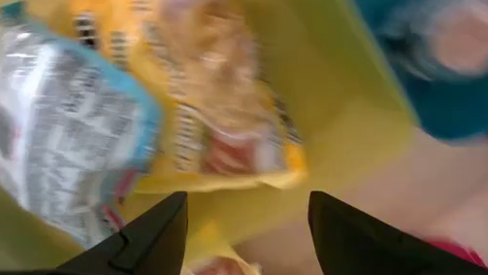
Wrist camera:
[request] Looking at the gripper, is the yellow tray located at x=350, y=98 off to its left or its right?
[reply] right
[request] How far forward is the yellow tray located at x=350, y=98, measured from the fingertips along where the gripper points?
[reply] 10.6 cm
